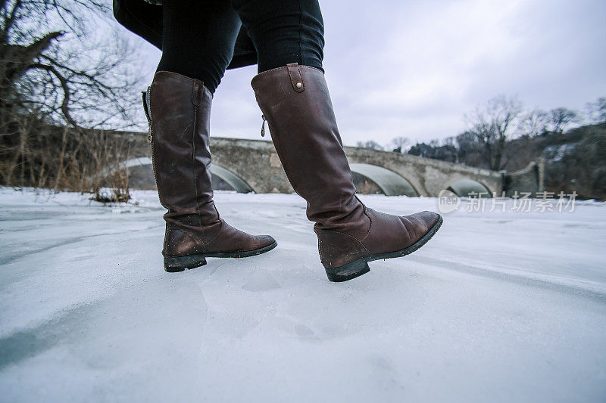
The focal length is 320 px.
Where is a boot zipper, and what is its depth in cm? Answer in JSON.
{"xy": [151, 139], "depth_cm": 74.1}
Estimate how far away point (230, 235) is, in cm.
76.8
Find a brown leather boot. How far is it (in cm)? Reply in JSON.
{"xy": [330, 175], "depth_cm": 65.3}
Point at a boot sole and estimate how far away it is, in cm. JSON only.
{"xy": [363, 261], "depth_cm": 65.8}
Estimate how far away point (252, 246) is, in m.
0.779
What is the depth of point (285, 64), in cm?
64.2
